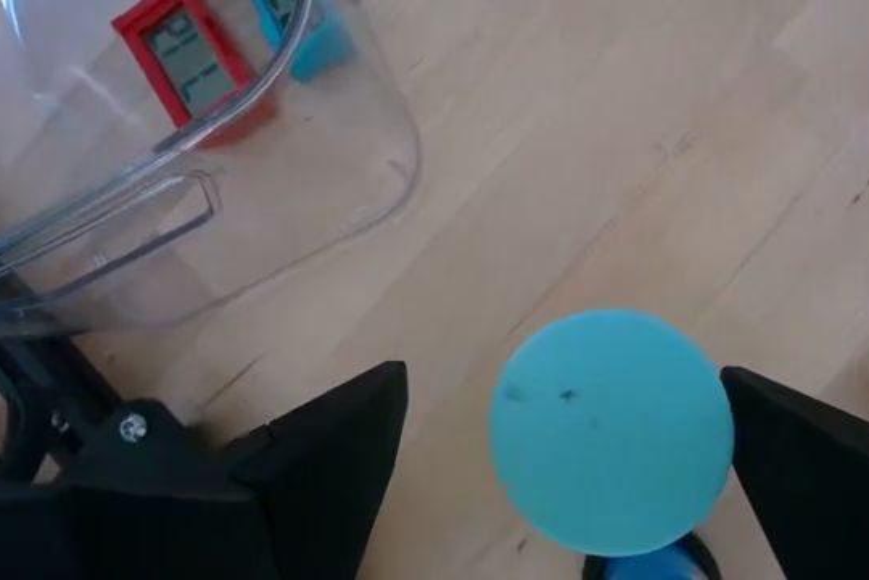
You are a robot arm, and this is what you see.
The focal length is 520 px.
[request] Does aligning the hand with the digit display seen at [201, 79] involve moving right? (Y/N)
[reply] N.
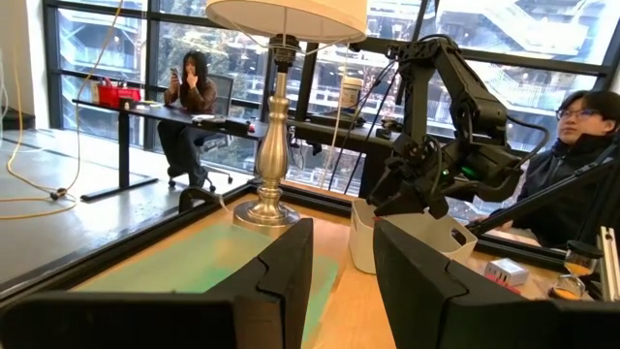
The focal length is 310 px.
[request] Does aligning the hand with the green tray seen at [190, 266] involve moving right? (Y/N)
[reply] N.
